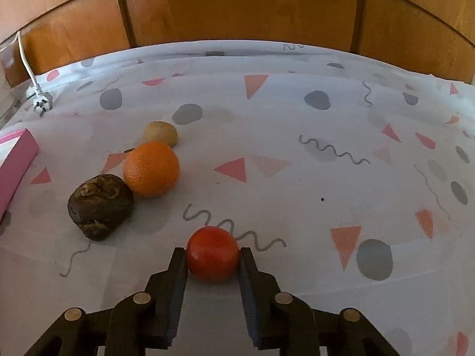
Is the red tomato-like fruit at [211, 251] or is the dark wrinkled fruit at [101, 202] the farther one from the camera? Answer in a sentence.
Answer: Of the two, the red tomato-like fruit at [211, 251] and the dark wrinkled fruit at [101, 202], the farther is the dark wrinkled fruit.
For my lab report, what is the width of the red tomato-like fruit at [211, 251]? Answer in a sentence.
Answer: Measured across, the red tomato-like fruit at [211, 251] comes to 2.6 centimetres.
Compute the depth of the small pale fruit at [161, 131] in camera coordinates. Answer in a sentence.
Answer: Looking through the camera, the small pale fruit at [161, 131] is about 17.9 centimetres away.
